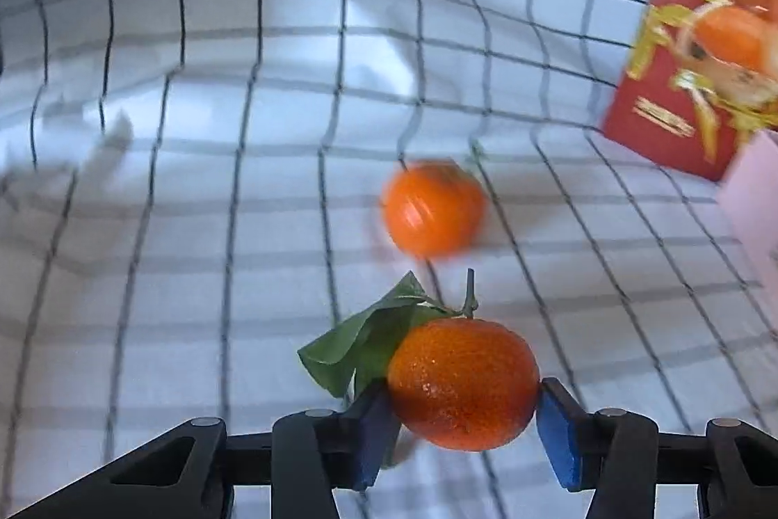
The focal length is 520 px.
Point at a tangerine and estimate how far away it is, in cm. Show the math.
Pixel: (461, 380)
Endpoints: (453, 449), (471, 319)
Size in pixels = sqrt((471 - 453)^2 + (449 - 319)^2) = 131 px
Real size ≈ 3.5 cm
Depth = focal length * real size / size in pixels = 520 * 3.5 / 131 = 13.9 cm
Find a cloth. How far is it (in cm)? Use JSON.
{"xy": [133, 223], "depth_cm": 22.2}
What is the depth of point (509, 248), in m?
0.266
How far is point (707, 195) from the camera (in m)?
0.345
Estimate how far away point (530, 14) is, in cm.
34.1
